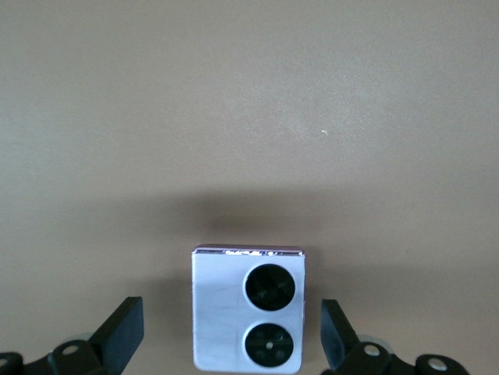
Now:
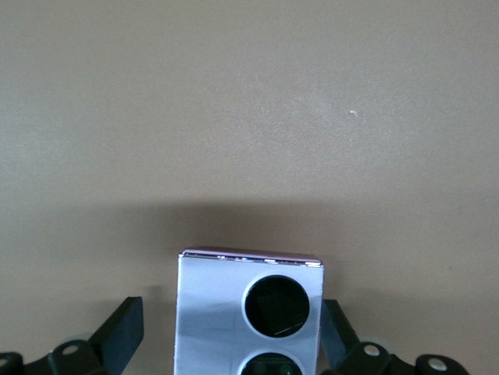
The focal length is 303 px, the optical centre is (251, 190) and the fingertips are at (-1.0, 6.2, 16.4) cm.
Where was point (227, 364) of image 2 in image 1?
[234, 333]
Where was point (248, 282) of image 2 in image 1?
[246, 270]
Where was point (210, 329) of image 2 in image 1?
[220, 307]
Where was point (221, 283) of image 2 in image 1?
[226, 272]
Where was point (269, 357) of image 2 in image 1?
[266, 326]
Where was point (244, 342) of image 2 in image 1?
[246, 316]
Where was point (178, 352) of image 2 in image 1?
[195, 326]
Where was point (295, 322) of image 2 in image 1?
[284, 298]
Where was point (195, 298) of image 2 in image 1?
[206, 285]
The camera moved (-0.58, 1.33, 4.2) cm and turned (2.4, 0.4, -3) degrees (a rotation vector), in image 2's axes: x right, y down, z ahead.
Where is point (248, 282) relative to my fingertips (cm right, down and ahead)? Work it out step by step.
Match in image 1: (246, 270)
Lens distortion: small
Without the rotation = (246, 270) rotated by (-2.4, -0.4, 3) degrees = (239, 283)
Parallax in x = 239 − 248 = -9 px, too small to triangulate
Estimated depth ≈ 15.0 cm
Right of the camera = (x − centre x) × depth ÷ focal length = (248 − 251) × 15.0 ÷ 303 = -0.1 cm
Down from the camera = (y − centre y) × depth ÷ focal length = (282 − 190) × 15.0 ÷ 303 = 4.6 cm
From the fingertips = (right, down, depth) − fingertips = (-0.1, 4.6, 15.0) − (-1.0, 6.2, 16.4) = (0.9, -1.6, -1.4) cm
Between the fingers? maybe
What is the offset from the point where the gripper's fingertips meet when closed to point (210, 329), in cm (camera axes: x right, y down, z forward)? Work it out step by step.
Match in image 1: (220, 307)
Lens distortion: small
Without the rotation = (220, 307) rotated by (-2.4, -0.4, 3) degrees = (211, 320)
Parallax in y = 320 − 329 = -9 px, too small to triangulate
Estimated depth ≈ 15.2 cm
Right of the camera = (x − centre x) × depth ÷ focal length = (210 − 251) × 15.2 ÷ 303 = -2.1 cm
Down from the camera = (y − centre y) × depth ÷ focal length = (329 − 190) × 15.2 ÷ 303 = 7.0 cm
From the fingertips = (right, down, depth) − fingertips = (-2.1, 7.0, 15.2) − (-1.0, 6.2, 16.4) = (-1.1, 0.8, -1.2) cm
Between the fingers? yes
